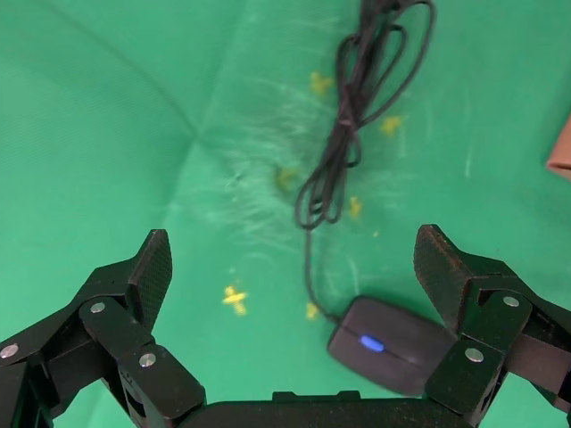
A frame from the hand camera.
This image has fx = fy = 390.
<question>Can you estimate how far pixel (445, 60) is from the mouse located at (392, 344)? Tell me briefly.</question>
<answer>The mouse located at (392, 344) and pixel (445, 60) are 198mm apart.</answer>
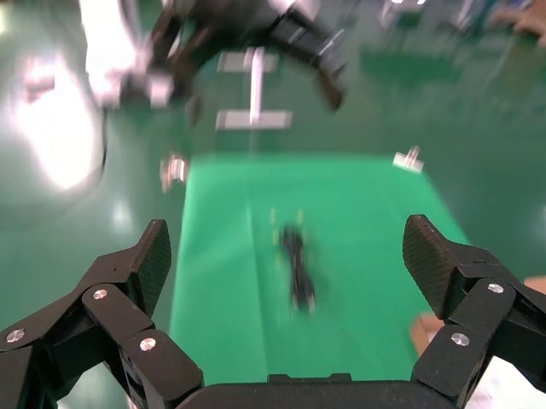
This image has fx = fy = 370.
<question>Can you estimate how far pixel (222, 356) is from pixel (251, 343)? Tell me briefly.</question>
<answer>Pixel (251, 343) and pixel (222, 356) are 48mm apart.</answer>
